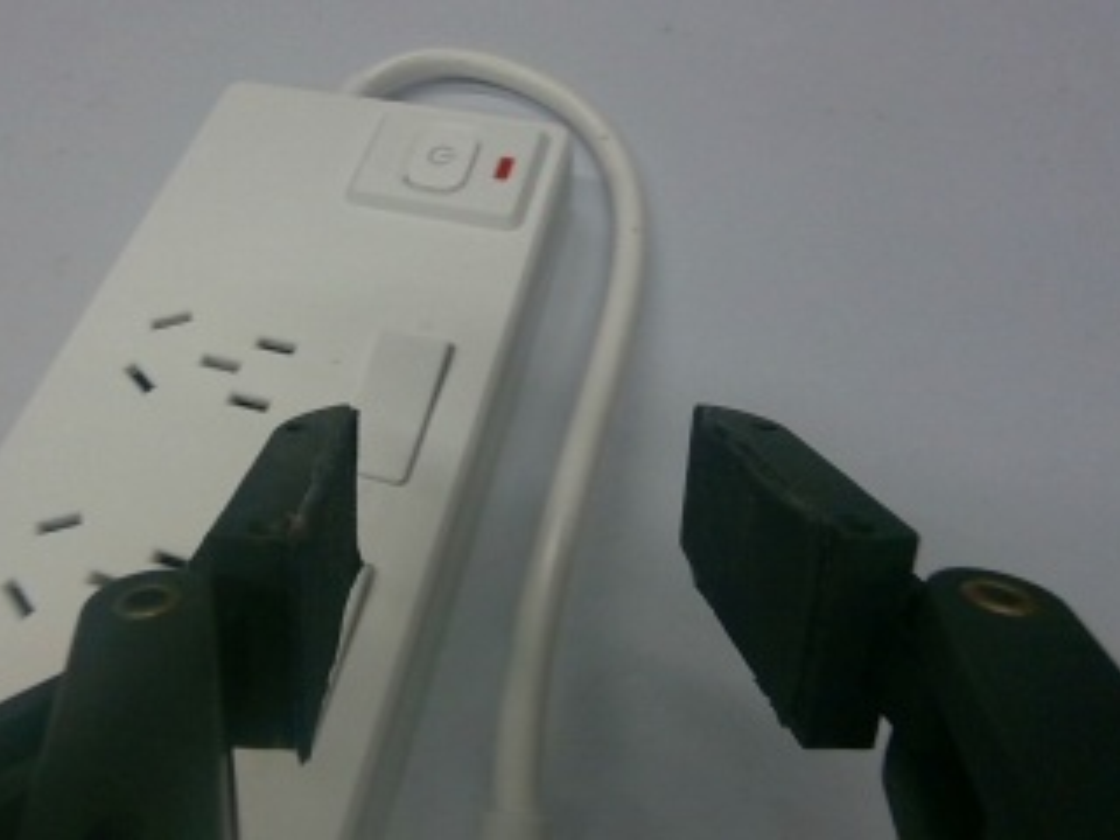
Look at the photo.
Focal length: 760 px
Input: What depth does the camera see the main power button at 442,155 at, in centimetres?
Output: around 16.2cm
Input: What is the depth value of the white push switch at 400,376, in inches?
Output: around 5.5in
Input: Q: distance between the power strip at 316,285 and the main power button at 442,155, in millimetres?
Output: around 40mm
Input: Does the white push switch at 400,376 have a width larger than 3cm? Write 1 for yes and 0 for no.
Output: 0
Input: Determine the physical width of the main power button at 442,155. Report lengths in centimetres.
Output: around 1.3cm
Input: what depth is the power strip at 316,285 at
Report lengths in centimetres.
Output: around 15.2cm
